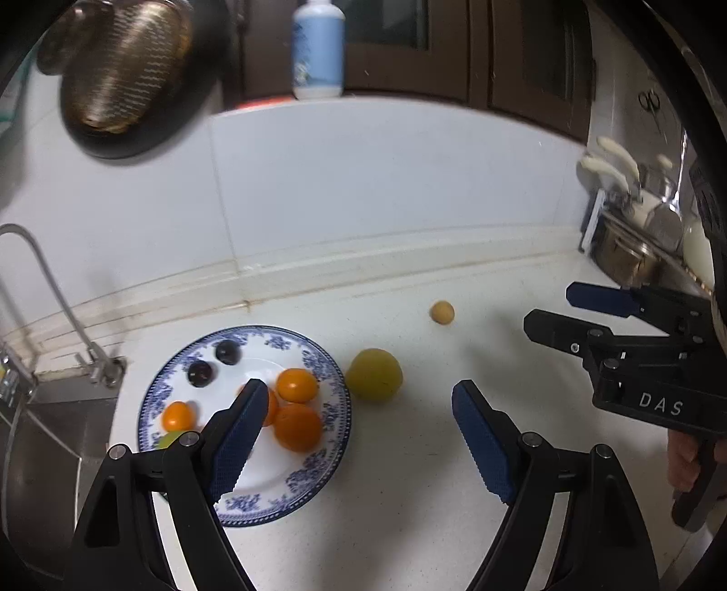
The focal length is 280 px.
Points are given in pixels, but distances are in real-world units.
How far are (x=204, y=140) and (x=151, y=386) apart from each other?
271mm

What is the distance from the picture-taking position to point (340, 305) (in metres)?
0.356

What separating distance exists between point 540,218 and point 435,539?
0.536 m

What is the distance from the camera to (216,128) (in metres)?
0.223

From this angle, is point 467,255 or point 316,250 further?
point 467,255

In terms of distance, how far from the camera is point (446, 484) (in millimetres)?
183

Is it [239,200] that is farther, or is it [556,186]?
[556,186]

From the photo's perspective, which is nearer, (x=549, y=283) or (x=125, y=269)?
(x=125, y=269)

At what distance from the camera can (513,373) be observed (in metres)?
0.267

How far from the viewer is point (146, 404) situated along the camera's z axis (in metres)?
0.213

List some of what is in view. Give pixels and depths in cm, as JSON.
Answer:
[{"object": "blue-patterned plate", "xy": [318, 473], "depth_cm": 18.3}, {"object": "big yellow fruit", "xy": [375, 381], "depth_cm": 22.4}, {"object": "small yellow fruit", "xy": [442, 313], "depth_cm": 31.6}]

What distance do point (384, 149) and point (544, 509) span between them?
350 mm

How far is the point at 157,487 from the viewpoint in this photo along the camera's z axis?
0.177ft

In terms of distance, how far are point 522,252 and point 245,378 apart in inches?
19.55

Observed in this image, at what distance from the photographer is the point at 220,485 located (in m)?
0.061

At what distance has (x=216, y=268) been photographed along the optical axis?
1.074ft

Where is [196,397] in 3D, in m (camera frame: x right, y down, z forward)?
(-0.165, 0.090, 0.238)

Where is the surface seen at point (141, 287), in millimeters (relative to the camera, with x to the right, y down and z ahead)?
(-304, -29, 301)
